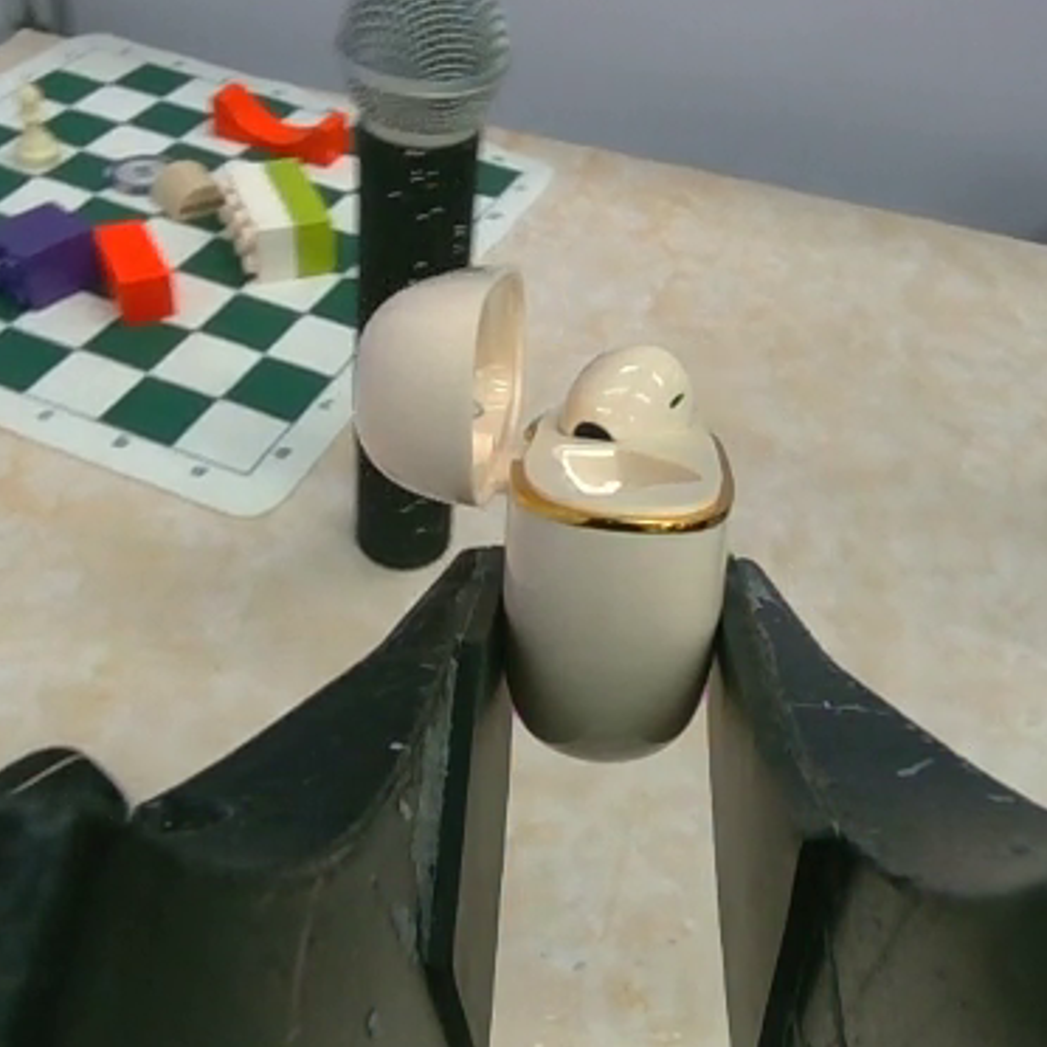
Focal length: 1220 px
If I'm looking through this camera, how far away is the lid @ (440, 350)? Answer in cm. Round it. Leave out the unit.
11
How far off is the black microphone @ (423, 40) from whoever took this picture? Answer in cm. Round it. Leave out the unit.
34
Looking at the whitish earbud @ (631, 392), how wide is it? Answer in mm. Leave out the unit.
13
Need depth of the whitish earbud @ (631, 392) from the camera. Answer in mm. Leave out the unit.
123
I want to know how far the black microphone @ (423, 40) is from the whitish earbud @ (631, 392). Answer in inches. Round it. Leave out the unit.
10
